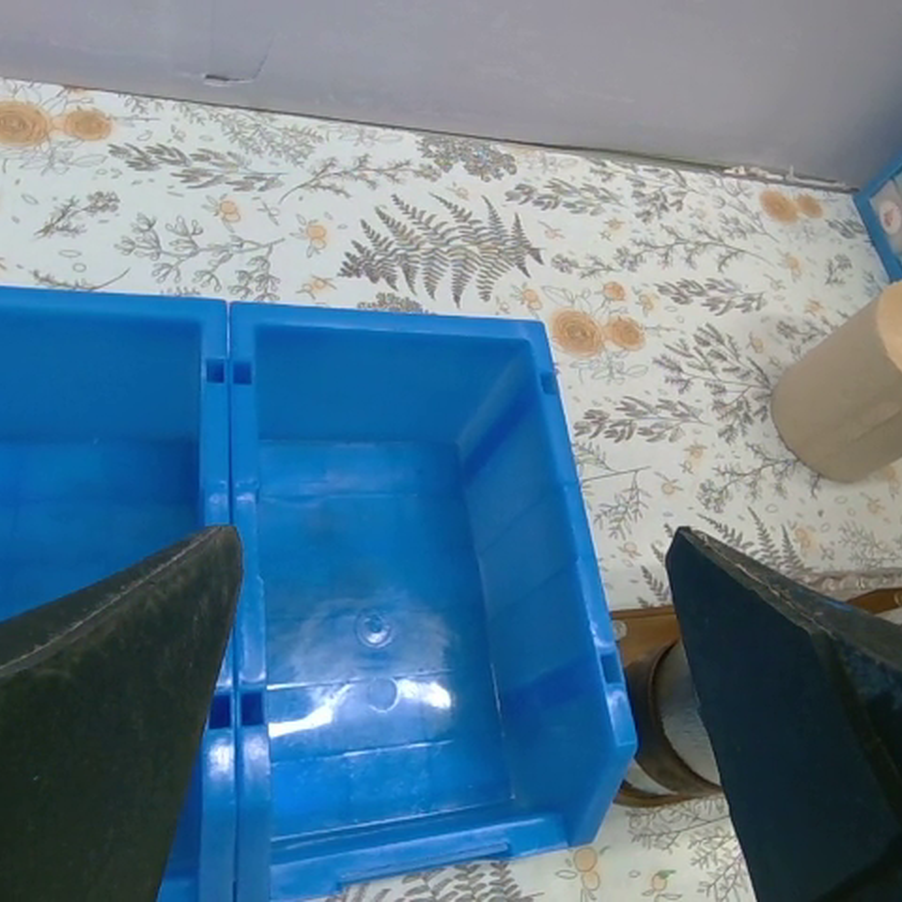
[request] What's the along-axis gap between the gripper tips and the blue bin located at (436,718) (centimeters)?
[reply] ~5.8 cm
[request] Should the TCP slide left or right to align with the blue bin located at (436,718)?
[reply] left
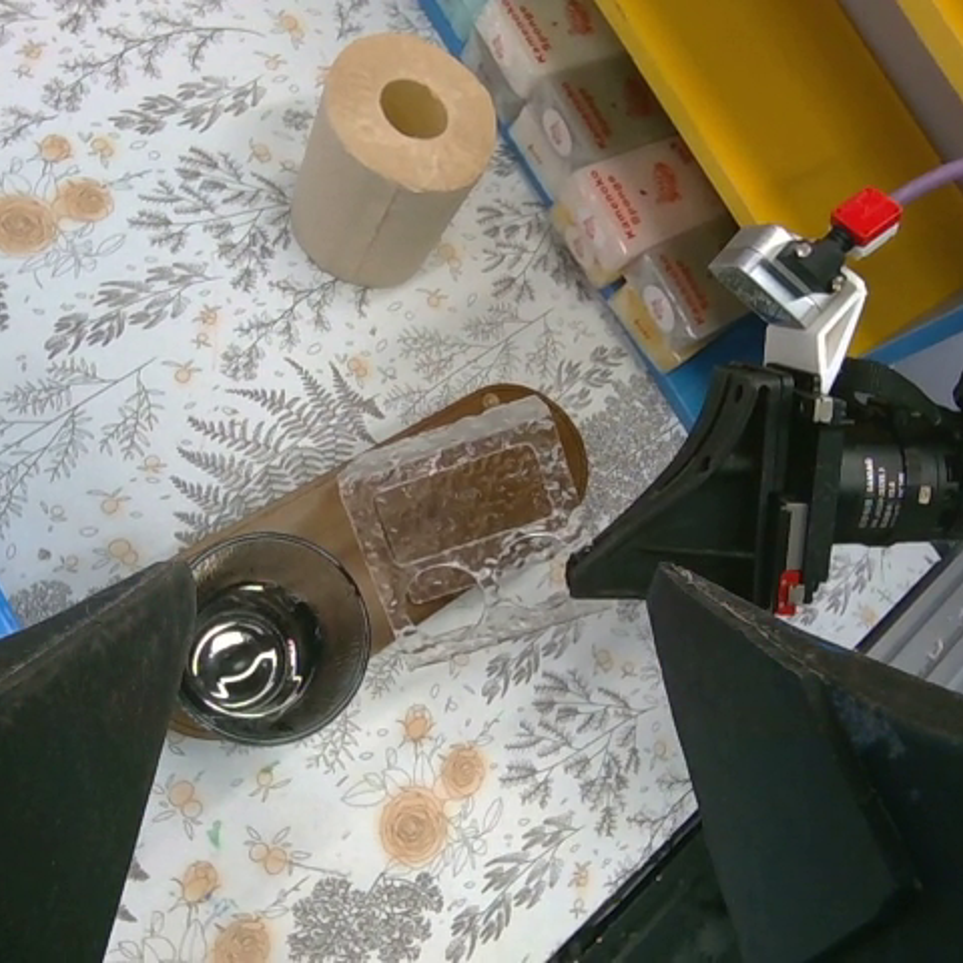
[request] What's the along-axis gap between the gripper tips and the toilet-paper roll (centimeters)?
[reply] ~38.2 cm
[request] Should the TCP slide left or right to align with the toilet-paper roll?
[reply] left
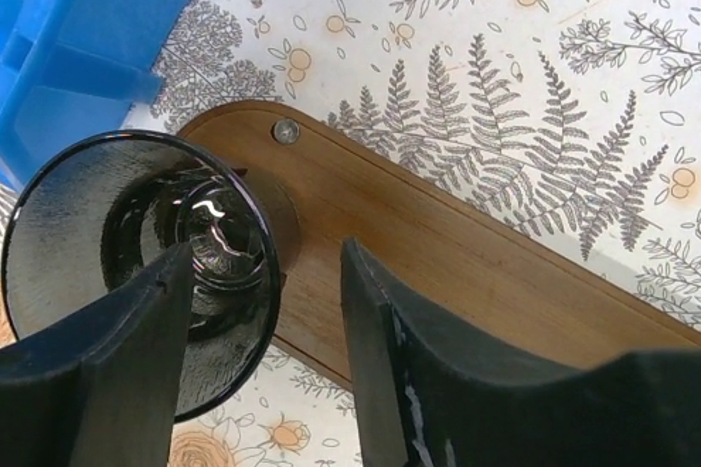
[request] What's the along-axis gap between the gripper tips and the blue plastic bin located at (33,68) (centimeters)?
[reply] ~6.9 cm
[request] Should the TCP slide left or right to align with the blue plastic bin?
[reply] left
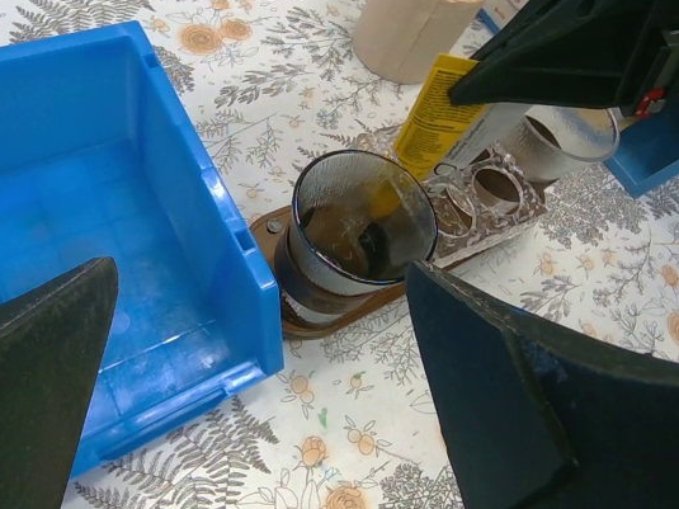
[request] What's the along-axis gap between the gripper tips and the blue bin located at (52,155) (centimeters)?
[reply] ~19.6 cm
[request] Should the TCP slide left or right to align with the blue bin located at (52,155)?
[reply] left
